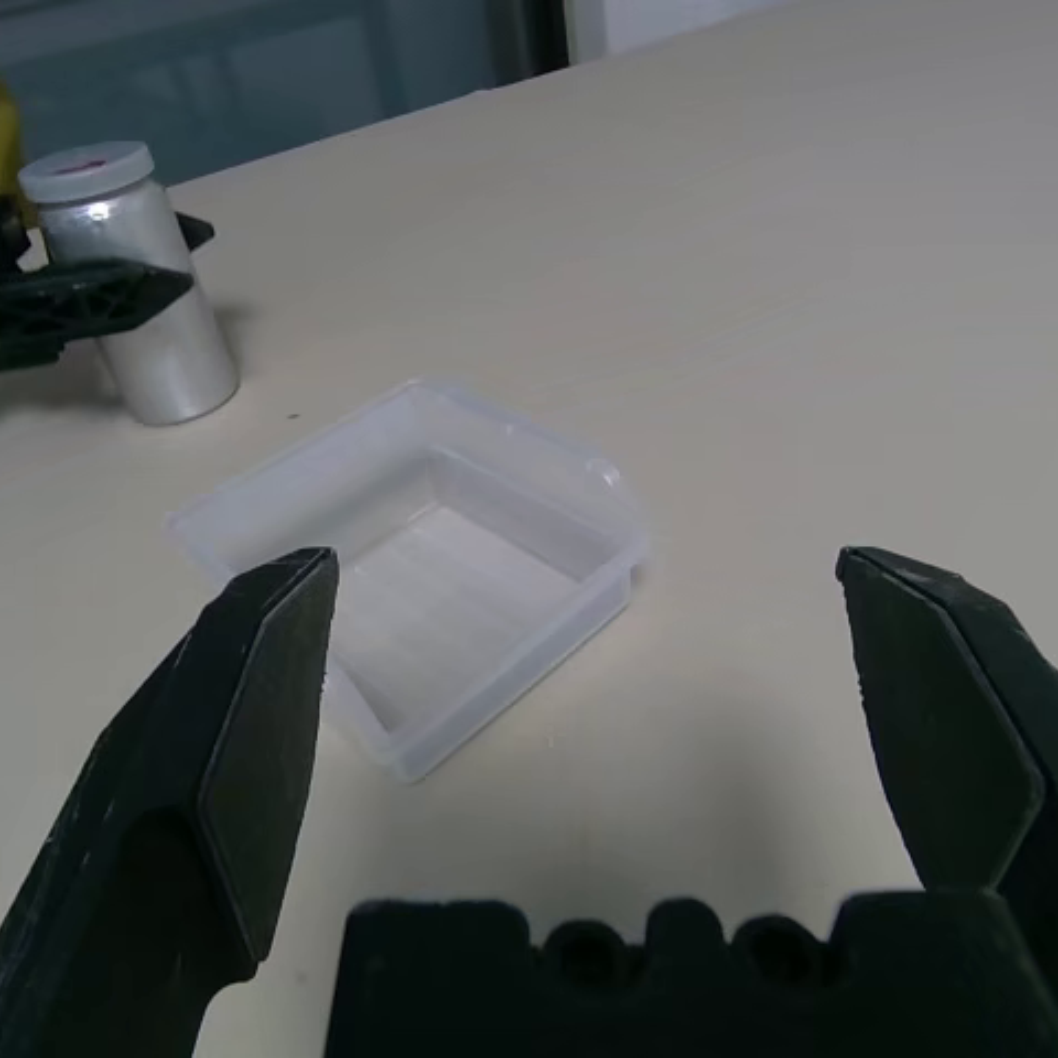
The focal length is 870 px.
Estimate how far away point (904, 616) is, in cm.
10.5
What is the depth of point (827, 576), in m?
0.246
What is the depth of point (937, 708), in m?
0.095
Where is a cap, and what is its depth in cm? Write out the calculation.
Position in the image: (42, 177)
Edge pixels: (21, 183), (154, 161)
Span in the image = √((154 − 21)² + (183 − 161)²) = 135 px
Physical span ≈ 5.1 cm
Distance = focal length × physical span / span in the image = 870 × 5.1 / 135 = 32.9 cm
